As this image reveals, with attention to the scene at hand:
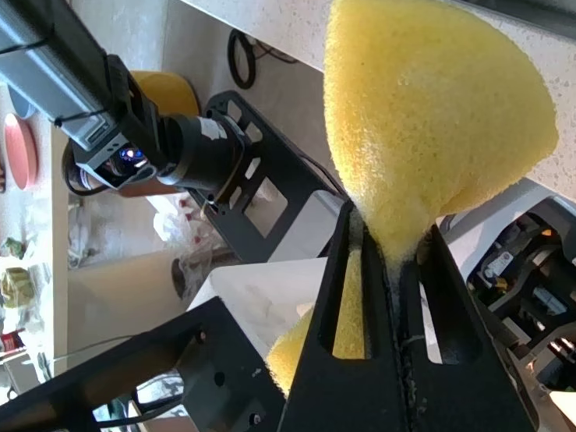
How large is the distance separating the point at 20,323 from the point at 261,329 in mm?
1686

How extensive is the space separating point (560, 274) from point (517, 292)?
10.0cm

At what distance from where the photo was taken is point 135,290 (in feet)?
7.19

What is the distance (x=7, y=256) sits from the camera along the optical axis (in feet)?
5.76

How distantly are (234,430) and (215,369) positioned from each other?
36 millimetres

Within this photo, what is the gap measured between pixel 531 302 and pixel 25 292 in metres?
1.48

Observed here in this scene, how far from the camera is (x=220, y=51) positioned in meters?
2.13

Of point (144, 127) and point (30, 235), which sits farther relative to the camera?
point (30, 235)

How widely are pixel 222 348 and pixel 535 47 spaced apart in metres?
0.30

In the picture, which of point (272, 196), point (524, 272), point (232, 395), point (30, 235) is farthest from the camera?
point (30, 235)

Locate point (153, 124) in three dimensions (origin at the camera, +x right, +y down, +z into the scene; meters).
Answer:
(-0.141, -0.097, 0.552)

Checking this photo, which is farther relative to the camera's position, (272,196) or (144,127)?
(272,196)

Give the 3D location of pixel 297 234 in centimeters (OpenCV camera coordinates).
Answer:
(1.1, 2.1, 57.5)

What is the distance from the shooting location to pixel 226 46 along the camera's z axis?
2.10m

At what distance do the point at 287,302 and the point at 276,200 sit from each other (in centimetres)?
28.7

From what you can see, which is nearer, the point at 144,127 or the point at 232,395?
the point at 232,395

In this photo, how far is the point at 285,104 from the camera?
1.94 m

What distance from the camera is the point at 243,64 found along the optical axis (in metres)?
2.08

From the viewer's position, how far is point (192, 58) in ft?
7.47

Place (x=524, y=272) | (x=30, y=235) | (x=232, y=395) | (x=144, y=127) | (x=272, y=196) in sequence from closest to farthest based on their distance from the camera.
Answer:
1. (x=232, y=395)
2. (x=144, y=127)
3. (x=272, y=196)
4. (x=524, y=272)
5. (x=30, y=235)

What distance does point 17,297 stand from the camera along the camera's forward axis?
5.373ft

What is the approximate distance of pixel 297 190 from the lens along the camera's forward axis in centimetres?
58.8

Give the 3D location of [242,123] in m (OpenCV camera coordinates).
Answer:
(-0.058, -0.119, 0.660)
